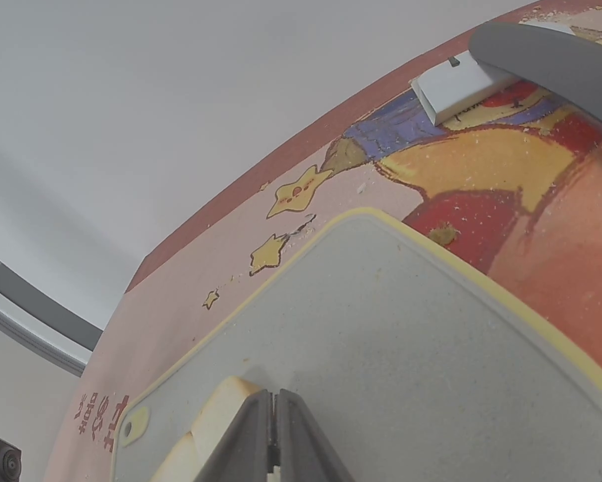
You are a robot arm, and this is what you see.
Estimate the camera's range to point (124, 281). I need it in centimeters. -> 66.3
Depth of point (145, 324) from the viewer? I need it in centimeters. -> 26.5
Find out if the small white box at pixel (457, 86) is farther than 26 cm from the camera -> no
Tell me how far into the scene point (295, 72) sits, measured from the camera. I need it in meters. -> 0.294
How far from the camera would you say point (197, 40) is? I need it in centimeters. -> 26.7
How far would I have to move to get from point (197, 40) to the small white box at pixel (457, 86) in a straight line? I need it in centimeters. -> 30.8
